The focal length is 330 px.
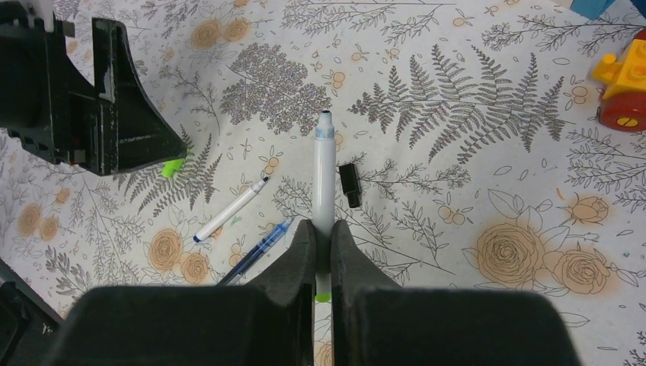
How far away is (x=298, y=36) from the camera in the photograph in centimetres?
32.2

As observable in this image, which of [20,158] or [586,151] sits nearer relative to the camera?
[586,151]

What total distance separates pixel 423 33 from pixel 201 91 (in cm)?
22.8

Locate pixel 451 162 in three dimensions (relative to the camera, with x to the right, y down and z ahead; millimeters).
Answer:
(93, -18, 245)

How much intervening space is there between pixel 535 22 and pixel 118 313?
12.41 inches

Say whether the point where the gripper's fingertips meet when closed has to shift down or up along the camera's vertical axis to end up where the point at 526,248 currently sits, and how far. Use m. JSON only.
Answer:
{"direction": "down", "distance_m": 0.022}

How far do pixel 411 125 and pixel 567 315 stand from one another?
0.163 metres

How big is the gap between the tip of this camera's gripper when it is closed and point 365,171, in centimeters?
12.4

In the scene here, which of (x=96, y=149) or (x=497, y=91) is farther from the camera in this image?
(x=497, y=91)

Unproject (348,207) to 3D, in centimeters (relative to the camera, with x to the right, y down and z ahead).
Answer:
(1.8, 1.6, 26.2)

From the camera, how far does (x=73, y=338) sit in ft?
0.104

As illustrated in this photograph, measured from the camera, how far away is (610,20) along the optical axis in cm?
23.3

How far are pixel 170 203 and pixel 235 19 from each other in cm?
20.9

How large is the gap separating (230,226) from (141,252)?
103 millimetres

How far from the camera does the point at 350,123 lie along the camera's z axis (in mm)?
280

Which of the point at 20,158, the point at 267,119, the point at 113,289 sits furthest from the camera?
the point at 20,158

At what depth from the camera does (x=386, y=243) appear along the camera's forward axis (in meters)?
0.245

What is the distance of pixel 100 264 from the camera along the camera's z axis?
1.096 ft

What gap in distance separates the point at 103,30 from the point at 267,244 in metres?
0.183

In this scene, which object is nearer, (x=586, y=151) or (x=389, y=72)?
(x=586, y=151)

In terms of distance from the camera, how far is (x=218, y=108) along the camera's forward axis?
1.093ft

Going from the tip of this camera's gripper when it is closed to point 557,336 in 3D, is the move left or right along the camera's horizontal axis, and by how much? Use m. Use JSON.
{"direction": "right", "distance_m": 0.023}

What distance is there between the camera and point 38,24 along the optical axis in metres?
0.198

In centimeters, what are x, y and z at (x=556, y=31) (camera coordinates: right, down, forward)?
(17.2, -11.6, 24.3)

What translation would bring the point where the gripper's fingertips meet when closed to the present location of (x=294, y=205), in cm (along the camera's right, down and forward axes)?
(-2.6, -0.3, 12.9)

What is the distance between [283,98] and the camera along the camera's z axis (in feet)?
1.016

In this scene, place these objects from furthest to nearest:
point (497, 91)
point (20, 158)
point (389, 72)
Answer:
1. point (20, 158)
2. point (389, 72)
3. point (497, 91)
